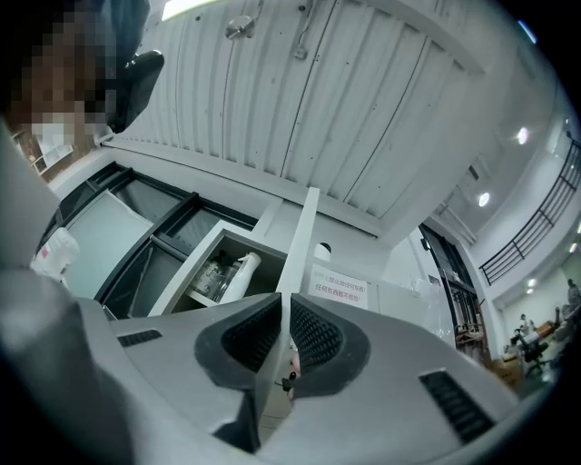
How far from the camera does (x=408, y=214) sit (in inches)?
39.86

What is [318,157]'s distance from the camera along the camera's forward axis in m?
1.17

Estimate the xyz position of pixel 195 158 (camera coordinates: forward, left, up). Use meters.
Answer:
(1.350, 1.103, 0.818)

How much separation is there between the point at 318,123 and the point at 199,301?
1358mm

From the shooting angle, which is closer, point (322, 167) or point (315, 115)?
point (315, 115)

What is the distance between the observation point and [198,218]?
1.45 metres

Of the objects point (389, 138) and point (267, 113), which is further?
point (267, 113)

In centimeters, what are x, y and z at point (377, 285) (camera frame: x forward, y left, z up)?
(42.1, -32.0, -21.1)

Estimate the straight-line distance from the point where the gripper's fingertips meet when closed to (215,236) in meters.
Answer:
0.37

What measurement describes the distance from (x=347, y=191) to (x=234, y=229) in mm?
1221

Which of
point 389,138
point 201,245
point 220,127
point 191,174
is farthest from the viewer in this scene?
point 191,174

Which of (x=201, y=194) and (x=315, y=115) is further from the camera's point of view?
(x=201, y=194)

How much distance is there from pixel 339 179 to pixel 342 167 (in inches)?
4.76

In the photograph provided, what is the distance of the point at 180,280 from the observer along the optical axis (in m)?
0.29

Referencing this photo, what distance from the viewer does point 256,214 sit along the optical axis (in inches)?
56.71

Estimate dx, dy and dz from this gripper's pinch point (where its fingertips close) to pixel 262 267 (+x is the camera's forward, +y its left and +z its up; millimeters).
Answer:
(388, 88, -98)

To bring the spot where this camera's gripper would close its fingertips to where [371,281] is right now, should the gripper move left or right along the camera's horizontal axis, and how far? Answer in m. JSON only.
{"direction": "right", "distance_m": 0.305}

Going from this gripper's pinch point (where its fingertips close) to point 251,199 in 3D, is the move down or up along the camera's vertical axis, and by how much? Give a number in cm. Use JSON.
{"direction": "up", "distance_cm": 33.0}

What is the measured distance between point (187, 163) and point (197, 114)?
0.57 meters

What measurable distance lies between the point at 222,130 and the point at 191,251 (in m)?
1.23

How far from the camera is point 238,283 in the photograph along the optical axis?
379 millimetres

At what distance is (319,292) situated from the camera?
361mm

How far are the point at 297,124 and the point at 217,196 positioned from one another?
43.42 inches

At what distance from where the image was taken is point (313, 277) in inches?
15.41

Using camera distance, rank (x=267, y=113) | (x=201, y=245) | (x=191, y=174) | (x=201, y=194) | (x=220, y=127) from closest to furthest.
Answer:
(x=201, y=245)
(x=267, y=113)
(x=220, y=127)
(x=191, y=174)
(x=201, y=194)

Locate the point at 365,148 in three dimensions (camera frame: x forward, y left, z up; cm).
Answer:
(99.0, -66.1, 67.5)

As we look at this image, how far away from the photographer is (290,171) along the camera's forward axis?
1.34 m
